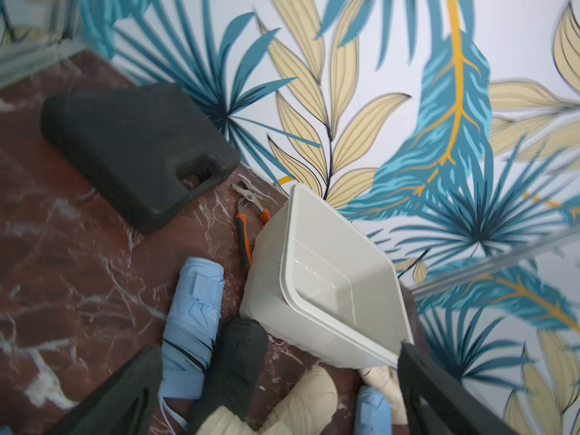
- You're trying to reach the black case at x=138, y=138. Move left or right?
= left
- Measure how far the black case at x=138, y=138 sits above or below the gripper's centerline in the wrist view. Measure in cm.
= up by 2.5
- How far forward of the tool tip is the black case at x=138, y=138, along the tool axis? Measure in cm. Number only.
= 29.4
